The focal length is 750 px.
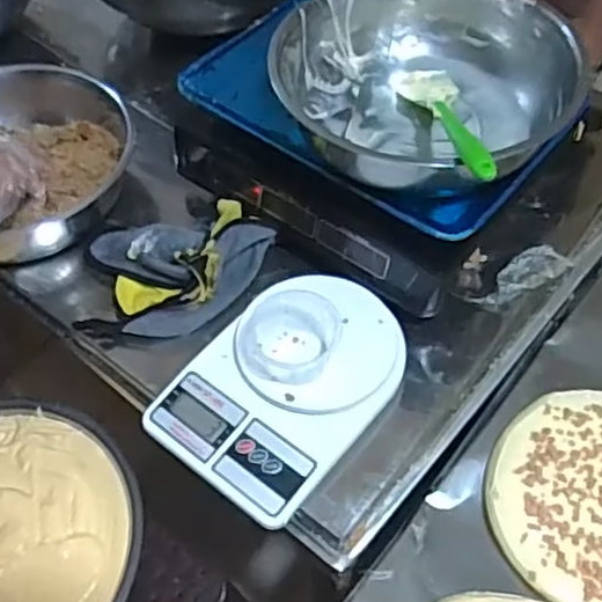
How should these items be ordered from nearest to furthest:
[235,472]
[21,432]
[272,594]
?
[235,472] → [21,432] → [272,594]

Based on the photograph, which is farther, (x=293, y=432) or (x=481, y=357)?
(x=481, y=357)

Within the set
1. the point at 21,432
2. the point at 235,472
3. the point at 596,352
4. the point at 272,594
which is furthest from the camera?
the point at 272,594

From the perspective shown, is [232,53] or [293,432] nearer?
[293,432]

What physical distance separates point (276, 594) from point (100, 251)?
80.7 cm

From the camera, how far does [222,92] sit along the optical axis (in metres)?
0.734

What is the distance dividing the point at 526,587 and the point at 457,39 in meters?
0.500

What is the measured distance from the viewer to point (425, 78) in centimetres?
73.2

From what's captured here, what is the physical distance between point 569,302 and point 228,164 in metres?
0.371

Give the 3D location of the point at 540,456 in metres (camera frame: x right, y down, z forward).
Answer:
(0.209, 0.136, 0.659)

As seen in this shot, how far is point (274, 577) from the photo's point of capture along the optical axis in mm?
1308

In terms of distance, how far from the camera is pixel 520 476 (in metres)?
0.648

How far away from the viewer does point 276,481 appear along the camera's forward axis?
59.0 cm

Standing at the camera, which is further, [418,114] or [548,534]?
[418,114]

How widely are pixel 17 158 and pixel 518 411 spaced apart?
52.4 centimetres

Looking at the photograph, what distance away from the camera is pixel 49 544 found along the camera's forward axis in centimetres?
81.0

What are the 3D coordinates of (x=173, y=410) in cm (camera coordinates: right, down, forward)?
(-10.8, 9.3, 63.3)

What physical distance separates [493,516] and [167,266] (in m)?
0.365

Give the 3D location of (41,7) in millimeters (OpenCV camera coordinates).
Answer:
(-338, -381, 978)

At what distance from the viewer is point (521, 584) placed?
0.623m

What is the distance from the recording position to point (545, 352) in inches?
29.14

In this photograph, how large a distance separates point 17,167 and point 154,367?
0.232m

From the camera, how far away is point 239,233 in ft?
2.312
